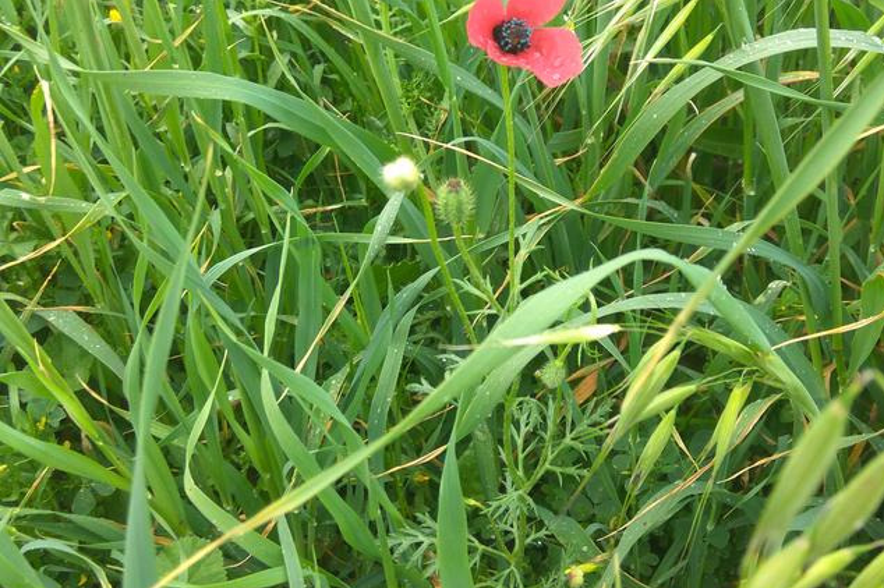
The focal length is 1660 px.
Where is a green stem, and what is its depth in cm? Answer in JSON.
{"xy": [824, 92], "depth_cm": 59.0}
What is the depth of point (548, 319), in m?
0.480
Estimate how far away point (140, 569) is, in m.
0.458
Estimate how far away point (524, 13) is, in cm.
57.7
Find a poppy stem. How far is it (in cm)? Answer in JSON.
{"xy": [511, 170], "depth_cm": 53.9}
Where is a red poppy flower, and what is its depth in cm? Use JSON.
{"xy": [527, 31], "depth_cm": 58.3}
